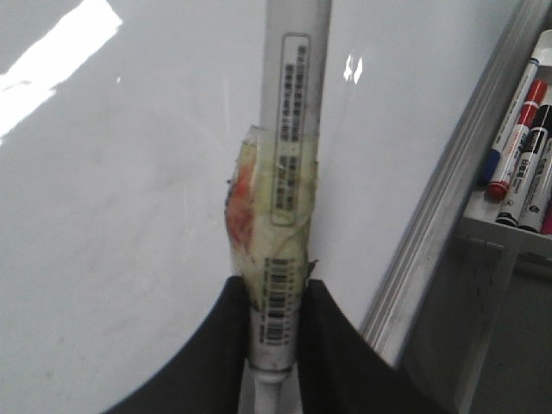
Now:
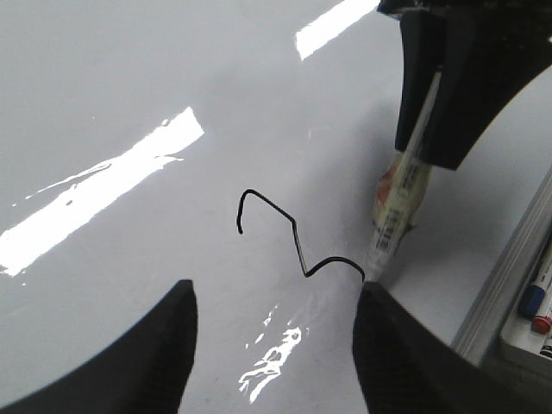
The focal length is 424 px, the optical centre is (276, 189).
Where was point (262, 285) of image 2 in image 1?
[128, 181]
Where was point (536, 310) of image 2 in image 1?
[491, 176]
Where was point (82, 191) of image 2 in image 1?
out of view
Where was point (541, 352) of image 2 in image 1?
[497, 220]
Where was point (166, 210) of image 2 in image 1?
out of view
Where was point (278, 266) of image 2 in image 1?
[152, 151]
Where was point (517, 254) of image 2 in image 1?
[485, 106]
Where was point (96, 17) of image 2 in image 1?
out of view
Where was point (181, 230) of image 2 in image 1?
out of view
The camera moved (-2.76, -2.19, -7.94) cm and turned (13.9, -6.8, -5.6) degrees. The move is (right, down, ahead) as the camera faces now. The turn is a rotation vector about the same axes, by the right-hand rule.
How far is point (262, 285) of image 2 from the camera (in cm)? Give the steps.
In image 1: (128, 181)
Lens distortion: small
With the camera's turn undone = (128, 181) rotated by (-13.9, 6.8, 5.6) degrees = (177, 272)
Disparity in x = 177 − 262 = -85 px
Pixels from centre = 177 − 276 = -99 px
Depth = (focal length × move right − pixels from centre × move ahead) ÷ disparity = (424 × (-2.76) − (-99) × (-7.94)) ÷ (-85) = (-1170.24 − 786.06) ÷ (-85) = -1956.3 ÷ (-85) = 23.0 cm
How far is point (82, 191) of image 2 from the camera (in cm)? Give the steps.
In image 1: out of view, so can't triangulate
Depth ≈ 22.8 cm
